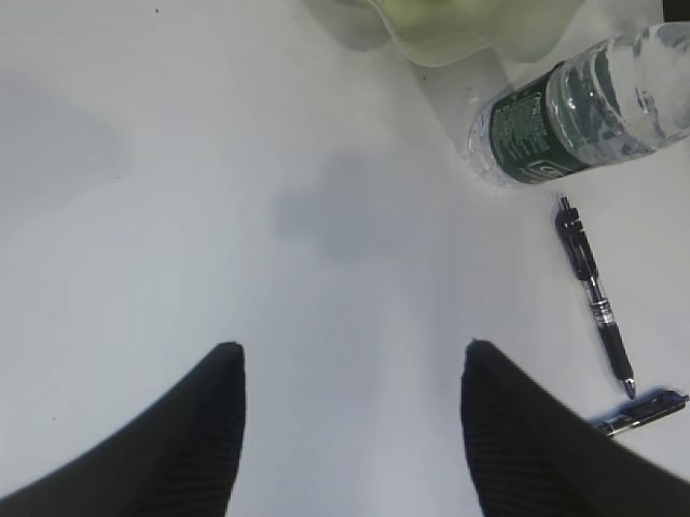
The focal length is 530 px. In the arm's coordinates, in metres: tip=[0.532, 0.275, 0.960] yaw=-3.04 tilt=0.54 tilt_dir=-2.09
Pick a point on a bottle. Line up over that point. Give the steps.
Bottle: at (611, 105)
Spot straight below the gripper: (241, 317)
Gap right in the picture: about 0.151 m
Gap up in the picture: about 0.104 m
Picture right, in the arm's axes = (cos(yaw), sin(yaw)) = (cos(-3.04), sin(-3.04)) = (-0.995, -0.101)
Picture up, in the arm's axes = (-sin(yaw), cos(yaw)) = (0.101, -0.995)
Move = gap right * picture right + gap up * picture up = 0.151 * (-0.995, -0.101) + 0.104 * (0.101, -0.995) = (-0.140, -0.119) m
Goal = tip + move = (0.532, 0.275) + (-0.140, -0.119) = (0.392, 0.156) m
Length of the move = sqrt((-0.140)^2 + (-0.119)^2) = 0.184 m
Lined up already (within 0.02 m)? 0.184 >= 0.02, so no
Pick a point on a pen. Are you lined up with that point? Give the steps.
Pen: at (571, 232)
Spot straight below the gripper: (241, 317)
Gap right in the picture: about 0.220 m
Gap up in the picture: about 0.055 m
Picture right, in the arm's axes = (cos(yaw), sin(yaw)) = (cos(-3.04), sin(-3.04)) = (-0.995, -0.101)
Picture up, in the arm's axes = (-sin(yaw), cos(yaw)) = (0.101, -0.995)
Move = gap right * picture right + gap up * picture up = 0.220 * (-0.995, -0.101) + 0.055 * (0.101, -0.995) = (-0.213, -0.077) m
Goal = tip + move = (0.532, 0.275) + (-0.213, -0.077) = (0.319, 0.198) m
Length of the move = sqrt((-0.213)^2 + (-0.077)^2) = 0.226 m
Lined up (within 0.02 m)? 0.226 >= 0.02, so no
